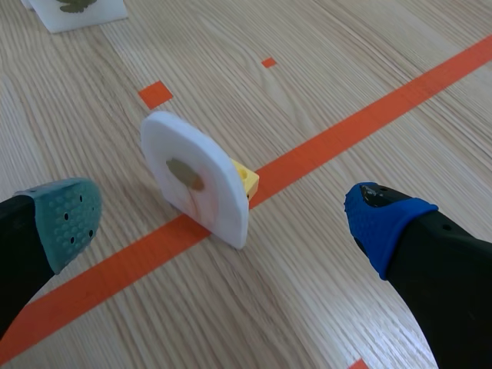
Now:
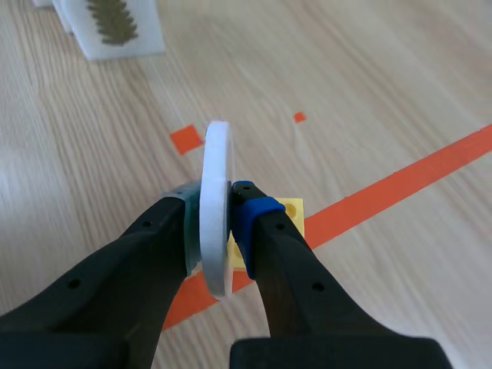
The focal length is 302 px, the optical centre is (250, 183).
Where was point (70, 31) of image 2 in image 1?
[30, 8]
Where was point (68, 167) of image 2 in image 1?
[38, 132]
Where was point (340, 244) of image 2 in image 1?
[320, 175]
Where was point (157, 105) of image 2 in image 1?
[124, 67]
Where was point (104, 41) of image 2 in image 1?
[63, 9]
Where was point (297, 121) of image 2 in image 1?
[266, 66]
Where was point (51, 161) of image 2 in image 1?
[20, 129]
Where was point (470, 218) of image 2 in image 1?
[453, 138]
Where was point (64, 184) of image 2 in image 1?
[35, 148]
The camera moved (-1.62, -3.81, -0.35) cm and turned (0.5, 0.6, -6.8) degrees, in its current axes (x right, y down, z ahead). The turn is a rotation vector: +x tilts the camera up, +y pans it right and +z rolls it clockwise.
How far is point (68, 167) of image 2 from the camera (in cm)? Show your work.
In image 1: (38, 132)
Lens distortion: small
Corrected for the turn = (38, 132) rotated by (-0.5, -0.6, 6.8) degrees = (41, 109)
Disparity in y = 109 - 167 = -58 px
Pixels from centre = 109 - 183 = -74 px
Depth = (focal length * move down - pixels from centre * move ahead) / disparity = (302 * (-3.81) - (-74) * (-0.35)) / (-58) = (-1150.62 - 25.9) / (-58) = -1176.52 / (-58) = 20.3 cm
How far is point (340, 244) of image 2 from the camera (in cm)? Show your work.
In image 1: (320, 175)
Lens distortion: small
Corrected for the turn = (320, 175) rotated by (-0.5, -0.6, 6.8) degrees = (317, 186)
Disparity in y = 186 - 244 = -58 px
Pixels from centre = 186 - 183 = 3 px
Depth = (focal length * move down - pixels from centre * move ahead) / disparity = (302 * (-3.81) - 3 * (-0.35)) / (-58) = (-1150.62 - (-1.05)) / (-58) = -1149.57 / (-58) = 19.8 cm
